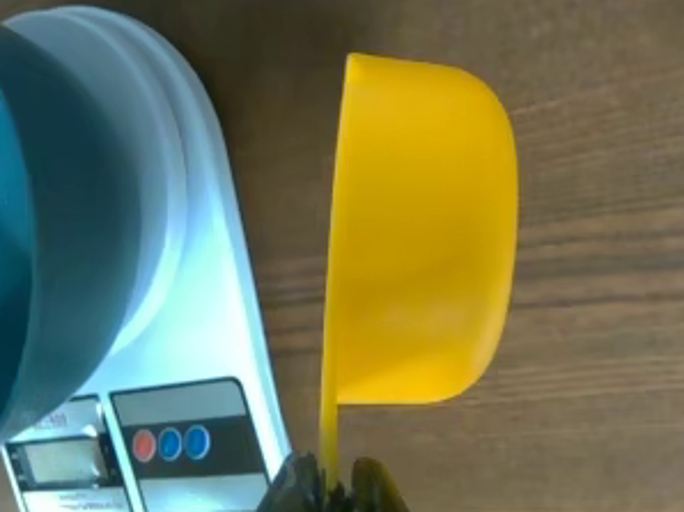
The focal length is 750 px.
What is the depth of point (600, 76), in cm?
23.8
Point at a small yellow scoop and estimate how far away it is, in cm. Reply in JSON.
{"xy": [425, 198], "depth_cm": 10.9}
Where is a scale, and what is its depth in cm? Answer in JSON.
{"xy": [154, 458], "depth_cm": 30.6}
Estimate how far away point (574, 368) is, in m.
0.246
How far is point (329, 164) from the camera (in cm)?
28.3
